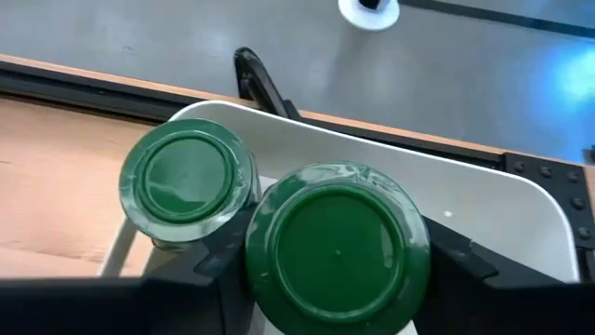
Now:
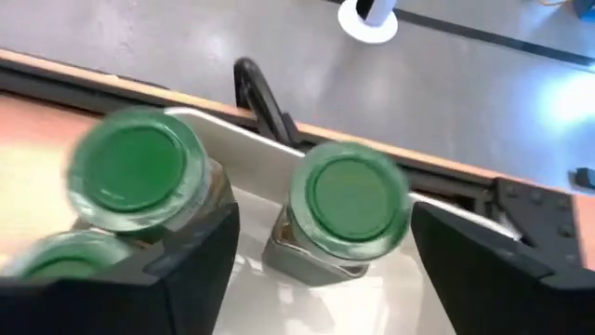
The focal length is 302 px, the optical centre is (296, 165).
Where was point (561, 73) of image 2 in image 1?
[574, 49]
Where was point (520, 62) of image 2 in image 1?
[528, 40]
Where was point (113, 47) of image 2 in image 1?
[117, 50]
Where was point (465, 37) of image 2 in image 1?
[470, 18]
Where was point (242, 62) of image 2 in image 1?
[240, 53]
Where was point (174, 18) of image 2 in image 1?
[175, 17]
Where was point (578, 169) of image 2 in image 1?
[593, 146]
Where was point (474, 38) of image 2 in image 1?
[480, 18]
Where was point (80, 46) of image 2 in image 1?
[85, 51]
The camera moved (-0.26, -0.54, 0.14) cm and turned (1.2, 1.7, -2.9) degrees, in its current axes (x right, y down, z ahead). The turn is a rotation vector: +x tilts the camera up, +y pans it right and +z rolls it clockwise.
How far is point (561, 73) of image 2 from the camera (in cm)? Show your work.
In image 1: (574, 49)
Lens distortion: small
Without the rotation = (574, 49) rotated by (-1.2, -1.7, 2.9) degrees = (561, 73)
Shift in x = 561 − 561 = 0 px, too small to triangulate
Depth by eye ≈ 155.6 cm
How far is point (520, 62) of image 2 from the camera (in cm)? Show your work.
In image 1: (528, 40)
Lens distortion: small
Without the rotation = (528, 40) rotated by (-1.2, -1.7, 2.9) degrees = (518, 61)
Shift in x = 518 − 520 = -2 px, too small to triangulate
Depth by eye ≈ 153.8 cm
